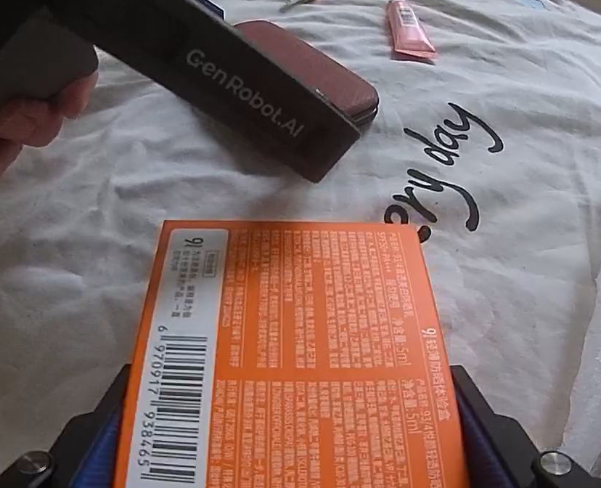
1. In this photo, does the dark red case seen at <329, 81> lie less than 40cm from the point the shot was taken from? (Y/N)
Y
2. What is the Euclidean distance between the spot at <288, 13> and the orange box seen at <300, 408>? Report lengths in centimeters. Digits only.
24.3
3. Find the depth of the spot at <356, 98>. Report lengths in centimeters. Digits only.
17.4
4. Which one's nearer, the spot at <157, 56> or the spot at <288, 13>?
spot at <157, 56>
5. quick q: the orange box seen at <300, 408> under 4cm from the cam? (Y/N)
N
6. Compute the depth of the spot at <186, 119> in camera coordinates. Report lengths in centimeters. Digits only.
19.5
